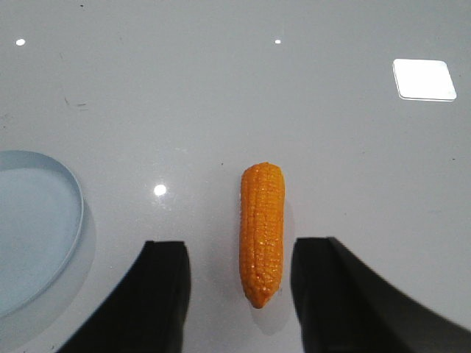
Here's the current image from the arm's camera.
the corn width, estimated:
37 mm
the corn at column 262, row 187 to the plate at column 41, row 200 dist:
234 mm
